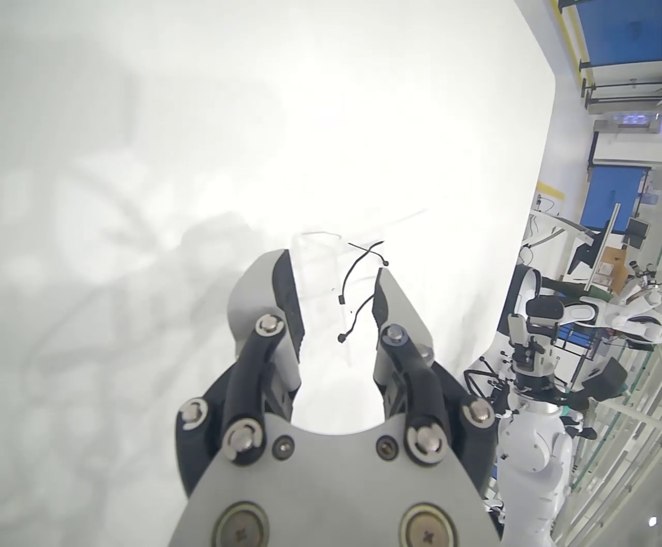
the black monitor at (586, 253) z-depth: 1.79 meters.
